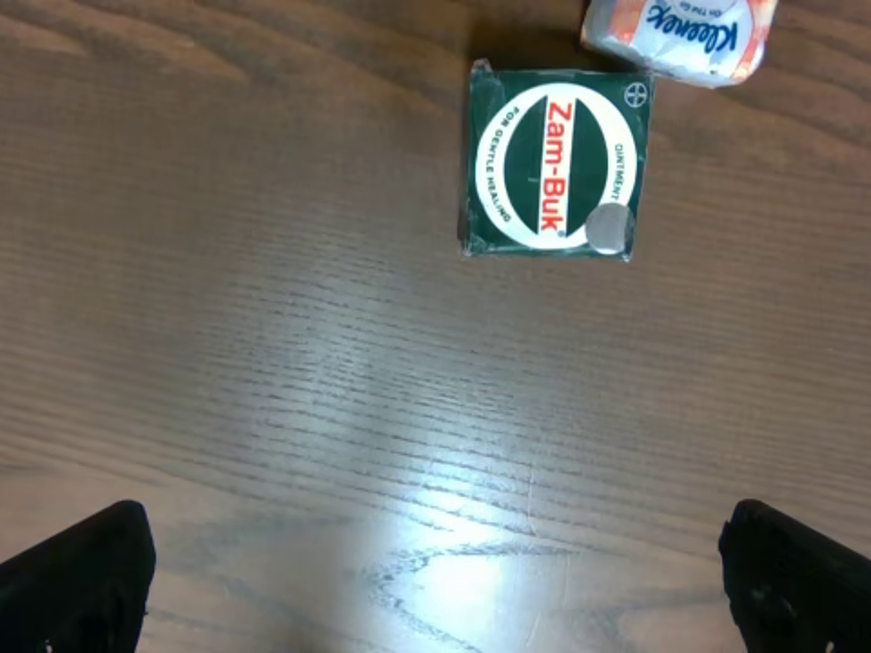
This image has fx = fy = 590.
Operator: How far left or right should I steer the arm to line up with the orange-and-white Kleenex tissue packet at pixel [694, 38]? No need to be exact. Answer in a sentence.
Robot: Compared with the fingertips, the orange-and-white Kleenex tissue packet at pixel [694, 38] sits off to the side by 84 mm right.
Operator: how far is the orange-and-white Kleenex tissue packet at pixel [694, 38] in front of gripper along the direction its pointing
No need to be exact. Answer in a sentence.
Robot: The orange-and-white Kleenex tissue packet at pixel [694, 38] lies ahead of the gripper tips, along the gripper axis, by 137 mm.
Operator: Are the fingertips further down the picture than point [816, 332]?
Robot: Yes.
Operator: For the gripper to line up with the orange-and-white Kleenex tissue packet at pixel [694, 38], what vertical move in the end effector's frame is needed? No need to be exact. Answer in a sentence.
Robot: In the end effector frame, the vertical misalignment between the approach axis and the orange-and-white Kleenex tissue packet at pixel [694, 38] is 73 mm up.
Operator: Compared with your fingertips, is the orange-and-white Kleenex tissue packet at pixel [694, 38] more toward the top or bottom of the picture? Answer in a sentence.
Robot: The orange-and-white Kleenex tissue packet at pixel [694, 38] is closer to the top edge than the fingertips.
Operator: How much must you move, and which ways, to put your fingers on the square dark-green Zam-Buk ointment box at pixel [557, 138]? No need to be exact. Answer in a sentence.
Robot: Expressed in the hand's own frame, the displacement to the square dark-green Zam-Buk ointment box at pixel [557, 138] is 44 mm right, 42 mm up and 137 mm forward.
